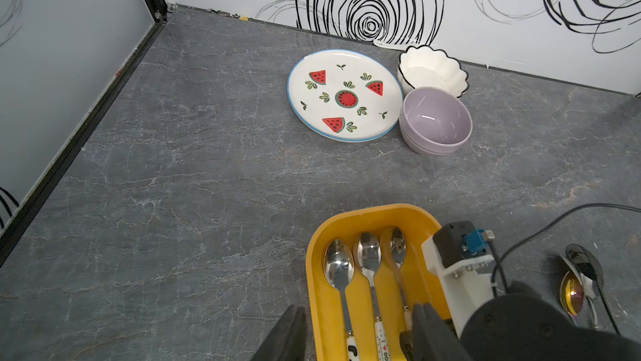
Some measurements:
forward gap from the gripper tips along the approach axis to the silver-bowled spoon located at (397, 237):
200 millimetres
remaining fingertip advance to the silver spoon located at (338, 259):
170 millimetres
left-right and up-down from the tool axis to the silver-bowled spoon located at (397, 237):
right: 52 millimetres / down: 139 millimetres
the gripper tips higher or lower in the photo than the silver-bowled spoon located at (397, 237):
lower
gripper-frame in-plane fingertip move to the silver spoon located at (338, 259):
left: 23 millimetres / down: 144 millimetres
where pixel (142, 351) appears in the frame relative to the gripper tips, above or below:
below
